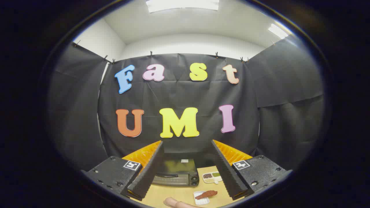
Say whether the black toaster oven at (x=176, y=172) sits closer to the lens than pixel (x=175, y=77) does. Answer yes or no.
yes
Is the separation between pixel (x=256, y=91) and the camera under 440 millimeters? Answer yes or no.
no
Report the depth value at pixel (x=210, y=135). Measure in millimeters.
Pixel (x=210, y=135) sits about 785 millimeters away.
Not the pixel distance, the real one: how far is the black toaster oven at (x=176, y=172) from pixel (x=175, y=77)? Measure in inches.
I get 35.4 inches.
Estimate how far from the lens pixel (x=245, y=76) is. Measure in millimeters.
Close to 900 millimeters.
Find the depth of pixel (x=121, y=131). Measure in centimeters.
Close to 70.0 centimeters.
